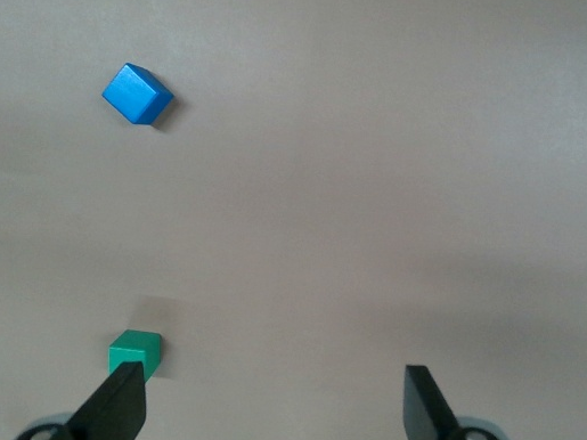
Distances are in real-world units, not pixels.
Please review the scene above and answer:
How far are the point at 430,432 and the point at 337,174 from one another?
0.449m

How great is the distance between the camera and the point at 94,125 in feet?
1.850

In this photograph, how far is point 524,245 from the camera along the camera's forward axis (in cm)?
55.0

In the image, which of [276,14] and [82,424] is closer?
[82,424]

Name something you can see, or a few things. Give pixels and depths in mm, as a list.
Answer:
- small matte bright blue cube (136, 95): 502 mm
- small matte green cube (136, 353): 567 mm

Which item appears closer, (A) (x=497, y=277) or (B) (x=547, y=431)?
(A) (x=497, y=277)

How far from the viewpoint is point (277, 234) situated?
1.880 ft

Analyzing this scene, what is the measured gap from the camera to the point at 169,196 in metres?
0.575

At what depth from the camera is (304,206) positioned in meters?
0.563

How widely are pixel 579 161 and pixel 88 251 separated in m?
0.640

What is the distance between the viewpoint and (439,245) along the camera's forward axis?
0.559 meters

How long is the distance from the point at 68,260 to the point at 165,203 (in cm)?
16.0

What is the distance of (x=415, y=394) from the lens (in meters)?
0.132

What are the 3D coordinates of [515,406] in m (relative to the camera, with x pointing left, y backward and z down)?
(-0.306, -0.594, 0.256)

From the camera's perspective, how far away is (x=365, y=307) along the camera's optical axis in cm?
58.3

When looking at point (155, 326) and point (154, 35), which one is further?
point (155, 326)

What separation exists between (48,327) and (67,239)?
0.438ft

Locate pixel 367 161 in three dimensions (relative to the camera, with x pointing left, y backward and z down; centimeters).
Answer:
(-9.2, -54.5, -7.3)
